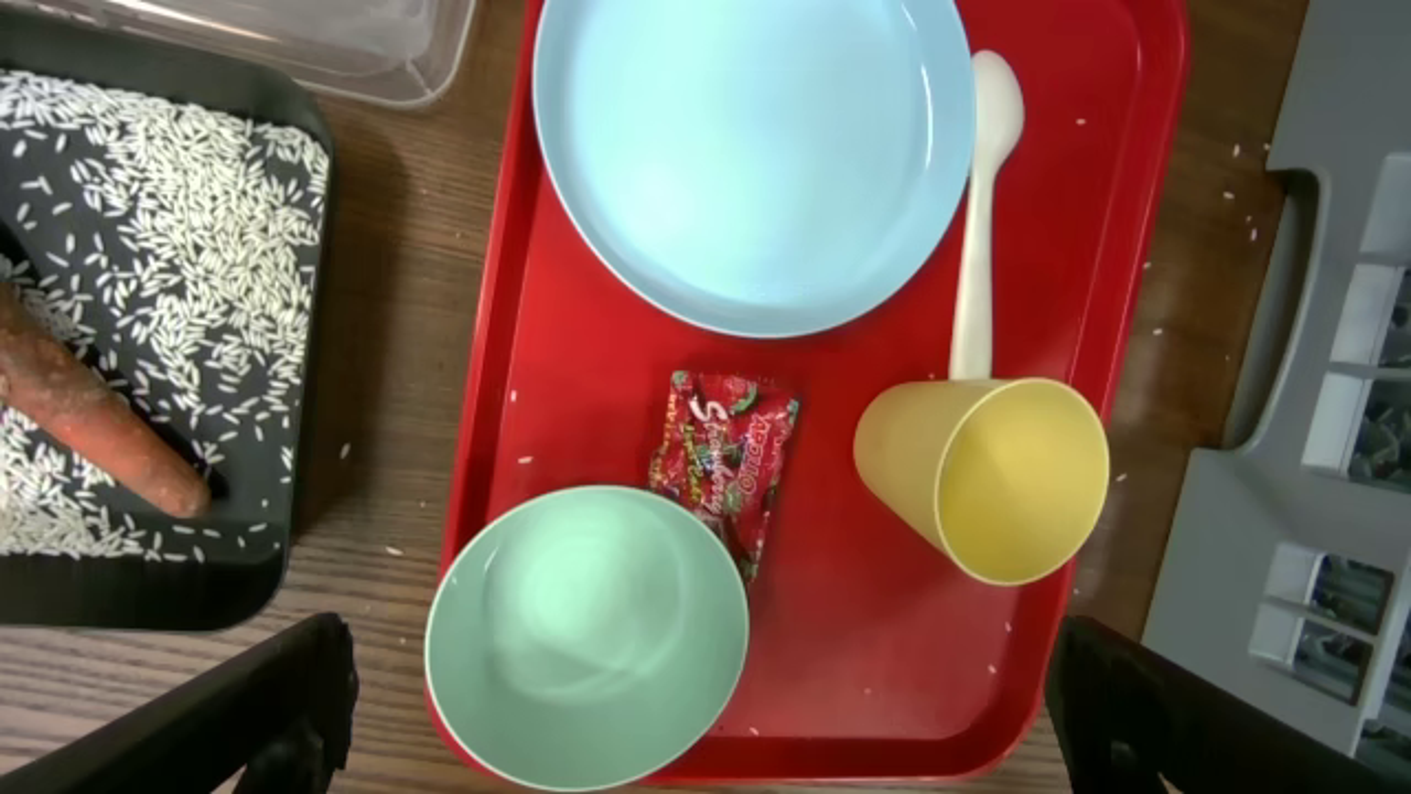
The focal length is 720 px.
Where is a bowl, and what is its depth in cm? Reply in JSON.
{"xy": [589, 616], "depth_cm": 30.8}
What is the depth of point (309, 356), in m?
0.261
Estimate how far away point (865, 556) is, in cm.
34.2
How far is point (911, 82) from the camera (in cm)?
31.2
